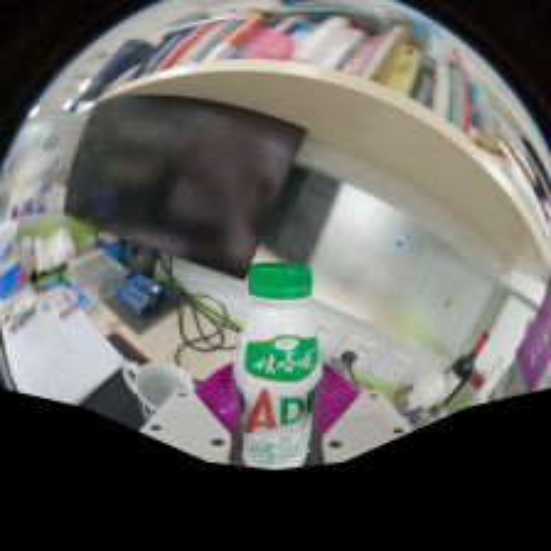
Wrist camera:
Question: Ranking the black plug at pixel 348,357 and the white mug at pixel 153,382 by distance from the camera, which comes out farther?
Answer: The black plug.

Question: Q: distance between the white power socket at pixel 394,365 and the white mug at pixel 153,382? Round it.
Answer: Roughly 51cm.

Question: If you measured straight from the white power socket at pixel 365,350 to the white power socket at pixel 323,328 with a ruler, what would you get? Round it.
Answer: Roughly 12cm.

